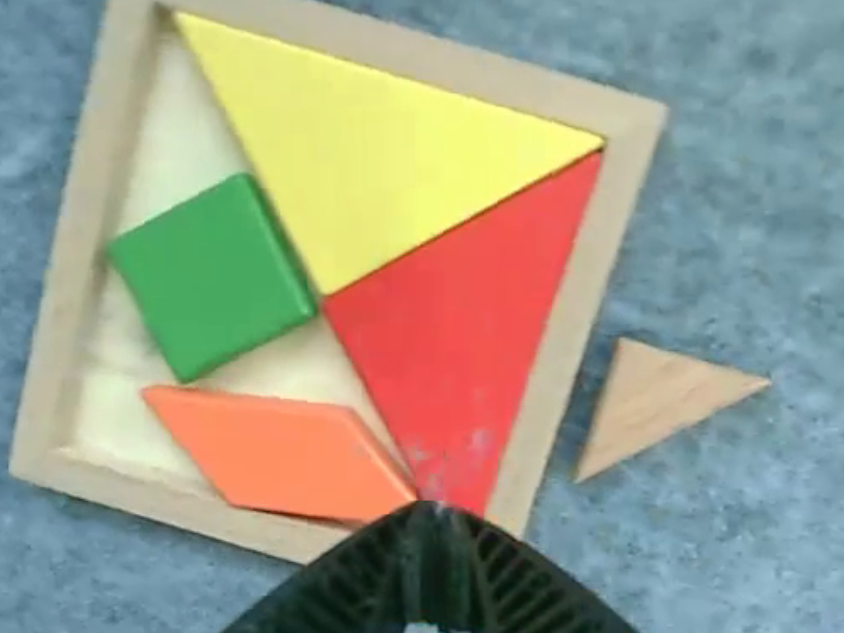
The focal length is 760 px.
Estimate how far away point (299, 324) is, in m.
0.17
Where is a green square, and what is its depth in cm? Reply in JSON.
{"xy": [211, 275], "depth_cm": 16.8}
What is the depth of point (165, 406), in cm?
17.6
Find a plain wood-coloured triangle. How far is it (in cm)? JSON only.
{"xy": [658, 397], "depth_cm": 16.9}
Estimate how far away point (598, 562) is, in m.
0.18
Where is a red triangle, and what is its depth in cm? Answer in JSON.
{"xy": [457, 350], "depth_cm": 16.9}
